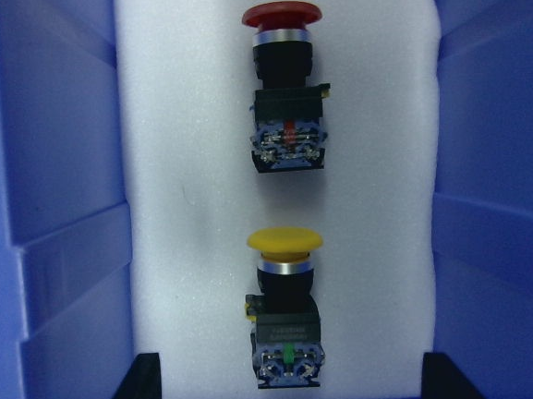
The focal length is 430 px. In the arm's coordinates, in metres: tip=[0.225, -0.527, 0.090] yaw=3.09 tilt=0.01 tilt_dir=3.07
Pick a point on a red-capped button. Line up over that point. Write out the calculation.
Red-capped button: at (283, 86)
Going straight down, the gripper lands at: (287, 318)
Gap right in the picture ≈ -0.001 m
Gap up in the picture ≈ 0.110 m
Picture right, in the arm's axes = (cos(yaw), sin(yaw)) = (cos(3.09), sin(3.09)) = (-0.999, 0.052)
Picture up, in the arm's axes = (-sin(yaw), cos(yaw)) = (-0.052, -0.999)
Move = gap right * picture right + gap up * picture up = -0.001 * (-0.999, 0.052) + 0.110 * (-0.052, -0.999) = (-0.005, -0.110) m
Goal = tip + move = (0.225, -0.527) + (-0.005, -0.110) = (0.220, -0.637) m
Distance to move = sqrt((-0.005)^2 + (-0.110)^2) = 0.110 m
Already lined up (within 0.02 m)? 0.110 >= 0.02, so no
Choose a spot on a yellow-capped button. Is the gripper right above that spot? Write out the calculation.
Yellow-capped button: at (284, 297)
Going straight down, the gripper lands at: (287, 318)
Gap right in the picture ≈ 0.000 m
Gap up in the picture ≈ 0.009 m
Picture right, in the arm's axes = (cos(yaw), sin(yaw)) = (cos(3.09), sin(3.09)) = (-0.999, 0.052)
Picture up, in the arm's axes = (-sin(yaw), cos(yaw)) = (-0.052, -0.999)
Move = gap right * picture right + gap up * picture up = 0.000 * (-0.999, 0.052) + 0.009 * (-0.052, -0.999) = (0.000, -0.009) m
Goal = tip + move = (0.225, -0.527) + (0.000, -0.009) = (0.225, -0.536) m
Distance to move = sqrt(0.000^2 + (-0.009)^2) = 0.009 m
Lined up (within 0.02 m)? 0.009 < 0.02, so yes
